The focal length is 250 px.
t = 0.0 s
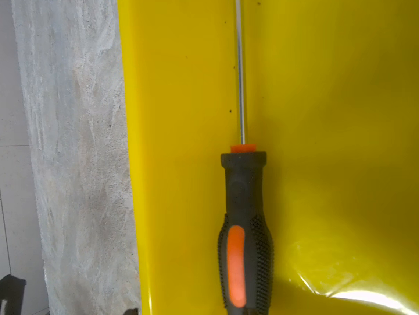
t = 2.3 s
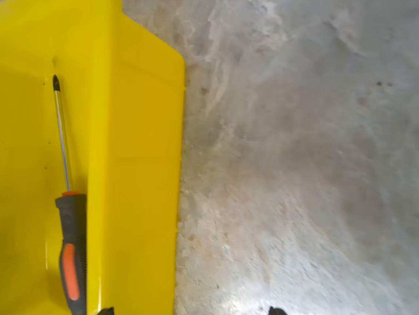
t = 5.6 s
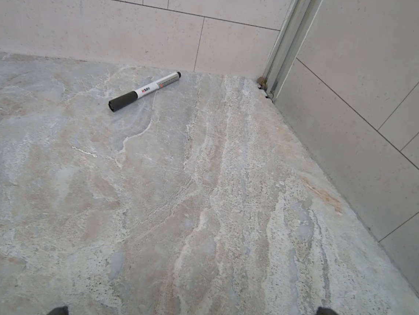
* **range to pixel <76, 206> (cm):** 19.9
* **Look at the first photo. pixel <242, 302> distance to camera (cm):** 12.2
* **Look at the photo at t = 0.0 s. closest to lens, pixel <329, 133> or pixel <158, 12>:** pixel <158, 12>
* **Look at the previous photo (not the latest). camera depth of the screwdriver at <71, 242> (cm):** 18.4
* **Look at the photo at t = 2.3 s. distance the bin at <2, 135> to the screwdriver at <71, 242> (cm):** 11.3
